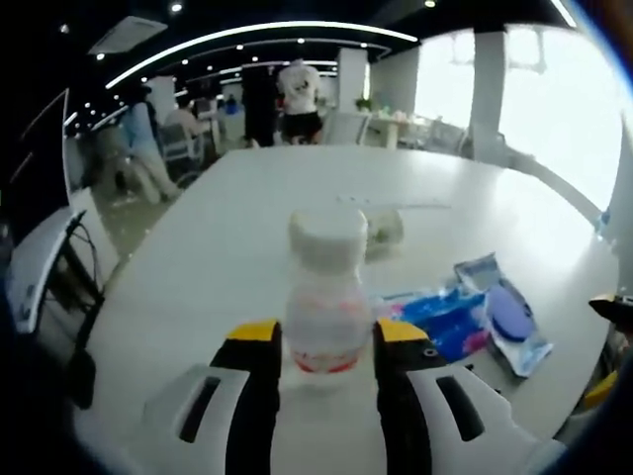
Query: Depth ordering question: point (x=270, y=285) in front of the bottle at pixel (x=326, y=298) relative to the camera? Answer yes or no.
Result: No.
Query: How far from the camera would you say point (x=272, y=143) is, in meters?
Result: 2.21 meters.
Query: What's the camera's distance to point (x=371, y=57), in meters?
Result: 4.39 meters.
Query: Where along the depth axis is point (x=154, y=162), counting from the camera, in meters?
Result: 1.77 meters.
Query: Guess how far point (x=295, y=64) is from the lens. (Unit: meters)
Result: 1.94 meters.
Query: Tell which is farther away: point (x=445, y=136) or point (x=396, y=106).
Result: Point (x=396, y=106).
Query: need distance the bottle at pixel (x=326, y=298) to point (x=270, y=285)
(Unit: meters)
Result: 0.20 meters.
